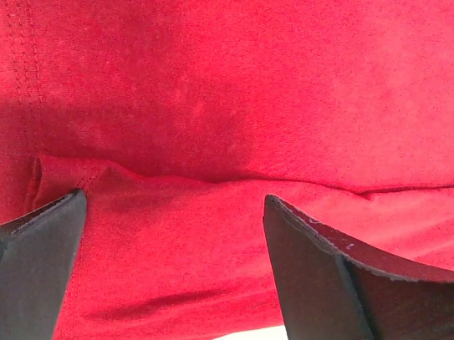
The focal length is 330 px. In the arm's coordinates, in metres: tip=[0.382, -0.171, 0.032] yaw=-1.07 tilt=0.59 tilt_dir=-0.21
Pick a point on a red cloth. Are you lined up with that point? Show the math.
Red cloth: pixel (183, 88)
Spot straight below the gripper: (161, 186)
Gap right in the image: about 0.013 m
Gap up in the image: about 0.047 m
Image right, in the arm's axes = (cos(yaw), sin(yaw)) = (cos(-1.07), sin(-1.07)) = (0.480, -0.877)
Image up, in the arm's axes = (-sin(yaw), cos(yaw)) = (0.877, 0.480)
Move = gap right * image right + gap up * image up = 0.013 * (0.480, -0.877) + 0.047 * (0.877, 0.480) = (0.047, 0.011) m
Goal = tip + move = (0.382, -0.171) + (0.047, 0.011) = (0.429, -0.160) m
Distance to move = sqrt(0.047^2 + 0.011^2) = 0.048 m
Lined up (within 0.02 m)? 0.048 >= 0.02, so no
